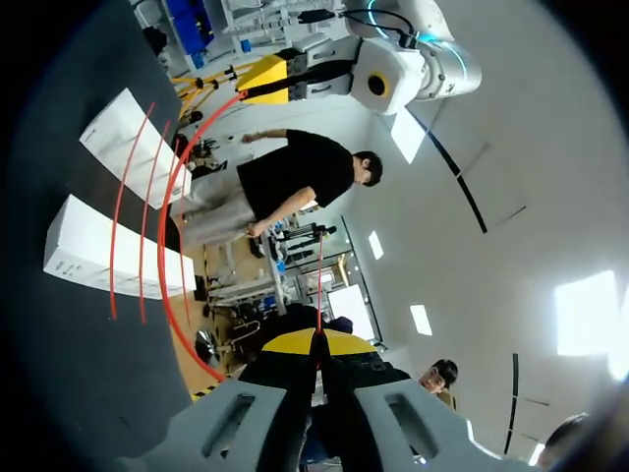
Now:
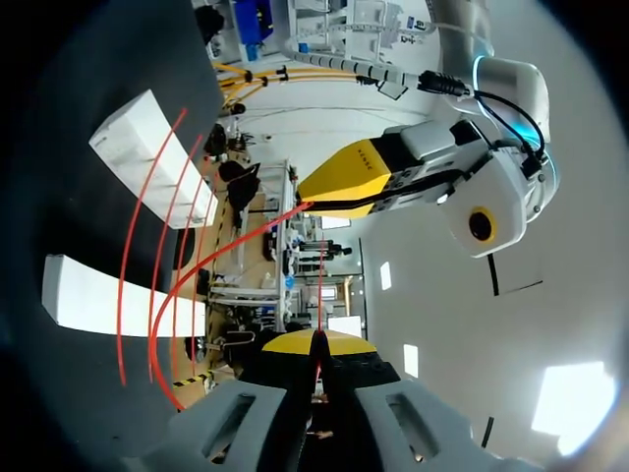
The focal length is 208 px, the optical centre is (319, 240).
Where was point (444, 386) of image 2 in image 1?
[460, 336]
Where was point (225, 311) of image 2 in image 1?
[228, 313]
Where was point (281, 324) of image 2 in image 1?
[282, 306]
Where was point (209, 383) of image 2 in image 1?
hidden
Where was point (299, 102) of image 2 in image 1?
hidden
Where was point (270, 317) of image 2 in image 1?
[273, 309]
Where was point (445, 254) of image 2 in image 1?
[426, 207]
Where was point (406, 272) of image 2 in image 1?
[394, 236]
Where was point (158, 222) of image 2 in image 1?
[140, 202]
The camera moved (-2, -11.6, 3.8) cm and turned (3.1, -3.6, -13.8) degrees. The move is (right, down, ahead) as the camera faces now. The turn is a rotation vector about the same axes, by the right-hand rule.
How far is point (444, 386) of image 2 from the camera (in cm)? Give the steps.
Match in image 1: (460, 336)
Lens distortion: too large to triangulate
Estimated depth ≈ 183.0 cm
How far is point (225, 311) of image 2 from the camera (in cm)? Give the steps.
Match in image 1: (228, 313)
Lens distortion: too large to triangulate
Estimated depth ≈ 208.2 cm
